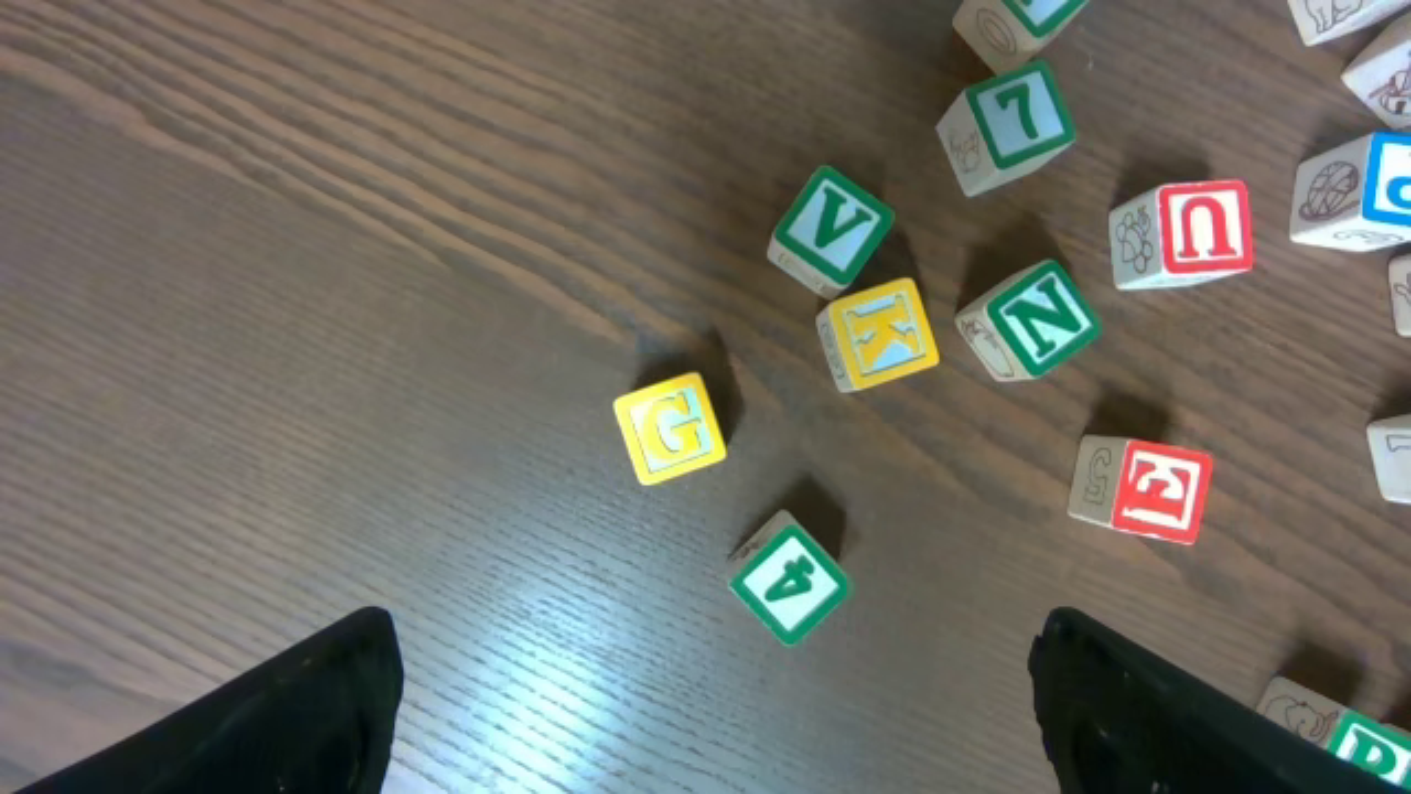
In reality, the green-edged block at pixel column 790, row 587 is 31 mm wide.
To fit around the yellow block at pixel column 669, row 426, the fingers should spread 30 mm.
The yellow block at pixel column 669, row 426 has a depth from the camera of 233 mm.
